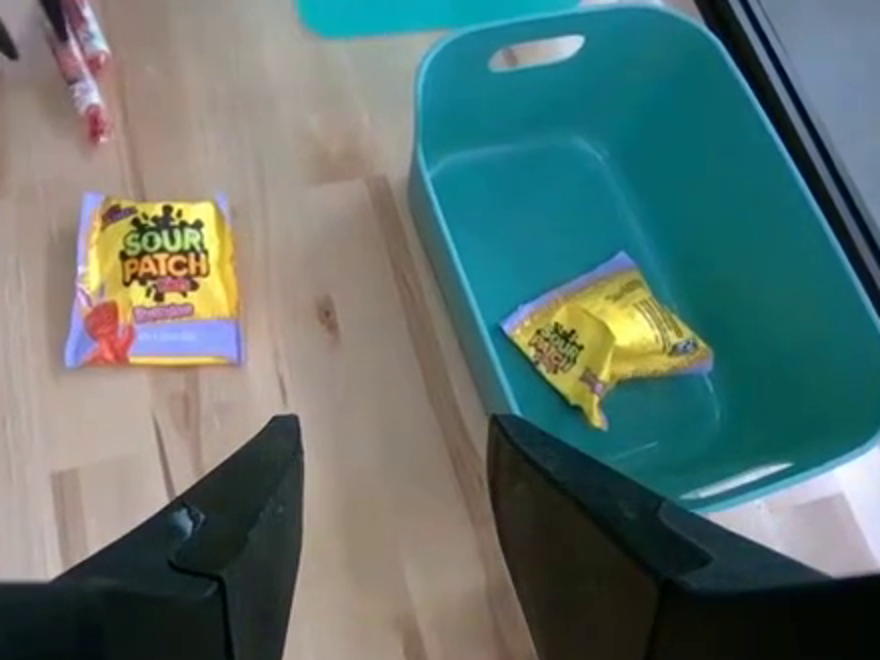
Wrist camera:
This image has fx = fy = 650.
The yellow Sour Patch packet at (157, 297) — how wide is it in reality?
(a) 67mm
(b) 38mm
(a) 67mm
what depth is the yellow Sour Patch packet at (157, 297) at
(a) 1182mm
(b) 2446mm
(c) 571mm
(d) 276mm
(d) 276mm
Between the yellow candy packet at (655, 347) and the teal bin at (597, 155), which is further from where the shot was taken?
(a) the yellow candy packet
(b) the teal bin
(b) the teal bin
